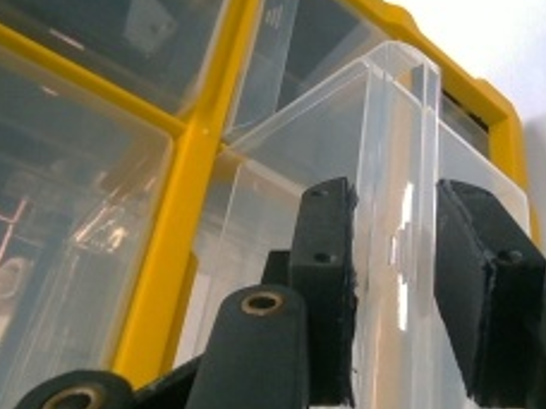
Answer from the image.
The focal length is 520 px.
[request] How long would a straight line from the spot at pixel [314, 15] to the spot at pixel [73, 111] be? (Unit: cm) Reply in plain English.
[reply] Approximately 13.0 centimetres.
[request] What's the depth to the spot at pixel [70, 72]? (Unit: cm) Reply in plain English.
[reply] 16.8 centimetres.
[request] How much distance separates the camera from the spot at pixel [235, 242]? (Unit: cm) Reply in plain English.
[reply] Approximately 18.1 centimetres.
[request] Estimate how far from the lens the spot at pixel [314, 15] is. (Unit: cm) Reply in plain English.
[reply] 25.6 centimetres, roughly.
